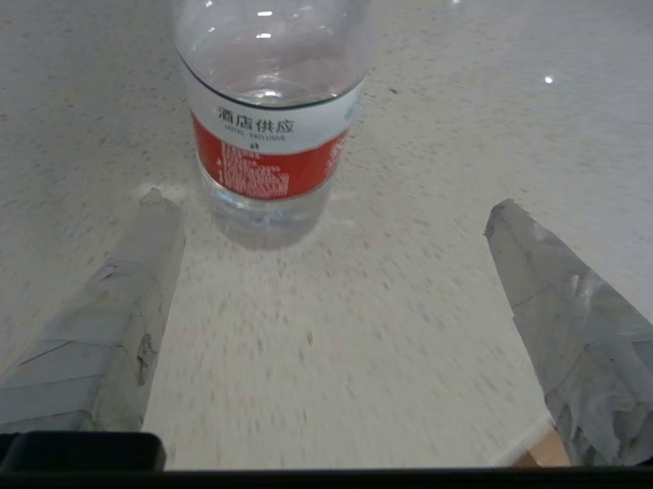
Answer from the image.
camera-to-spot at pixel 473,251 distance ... 25 centimetres
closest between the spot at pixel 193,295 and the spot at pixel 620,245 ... the spot at pixel 193,295
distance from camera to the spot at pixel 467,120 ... 29 centimetres
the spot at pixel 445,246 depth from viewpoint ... 25 centimetres
